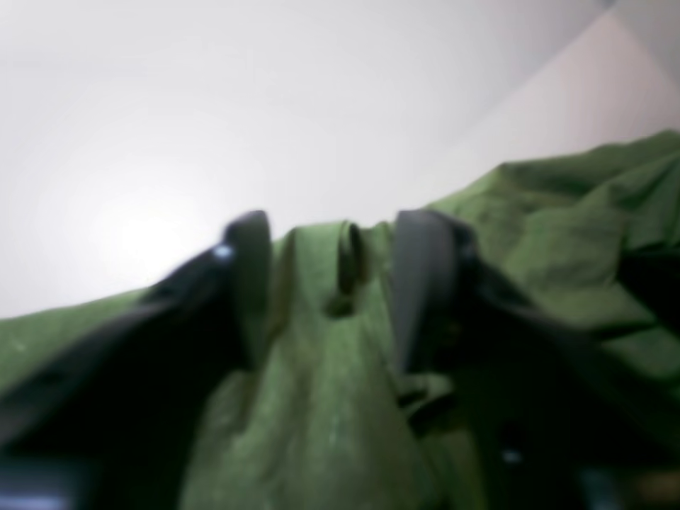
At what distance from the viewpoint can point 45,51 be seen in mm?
256

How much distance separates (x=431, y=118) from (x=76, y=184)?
0.753 feet

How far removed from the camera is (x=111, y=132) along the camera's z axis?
9.44 inches

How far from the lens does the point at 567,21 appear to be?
1.046 ft

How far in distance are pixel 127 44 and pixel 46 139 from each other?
8.8 cm

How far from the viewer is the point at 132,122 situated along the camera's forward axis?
24.3 centimetres

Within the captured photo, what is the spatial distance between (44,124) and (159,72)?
78mm

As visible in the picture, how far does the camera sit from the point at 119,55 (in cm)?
26.1

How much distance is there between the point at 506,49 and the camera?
299mm

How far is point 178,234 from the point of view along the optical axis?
0.222 m

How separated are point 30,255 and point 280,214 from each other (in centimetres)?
13.9

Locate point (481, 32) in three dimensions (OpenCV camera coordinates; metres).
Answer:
(0.111, -0.174, 0.302)

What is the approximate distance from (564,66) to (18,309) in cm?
39.9

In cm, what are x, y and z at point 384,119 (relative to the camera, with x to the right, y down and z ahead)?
(3.0, -9.3, 26.5)

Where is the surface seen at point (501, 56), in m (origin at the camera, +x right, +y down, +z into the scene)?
(0.124, -0.152, 0.296)

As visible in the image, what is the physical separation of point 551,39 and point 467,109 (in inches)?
4.33

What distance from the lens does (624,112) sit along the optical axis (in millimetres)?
292

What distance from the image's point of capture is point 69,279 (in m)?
0.207
